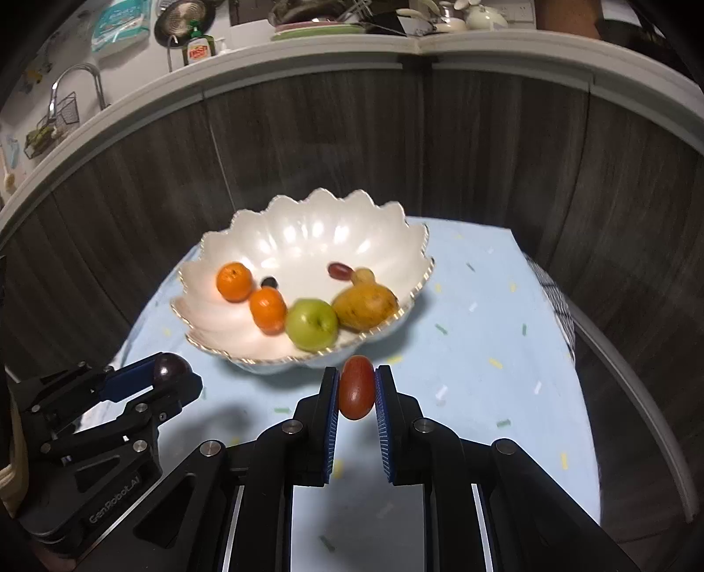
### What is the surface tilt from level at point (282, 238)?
~45°

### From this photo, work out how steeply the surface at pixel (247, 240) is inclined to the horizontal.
~55°

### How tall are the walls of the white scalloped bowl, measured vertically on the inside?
~6.2 centimetres

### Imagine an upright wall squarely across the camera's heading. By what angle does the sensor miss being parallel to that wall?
~42°

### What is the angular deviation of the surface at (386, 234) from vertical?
~36°

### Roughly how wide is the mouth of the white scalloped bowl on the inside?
~26.4 centimetres

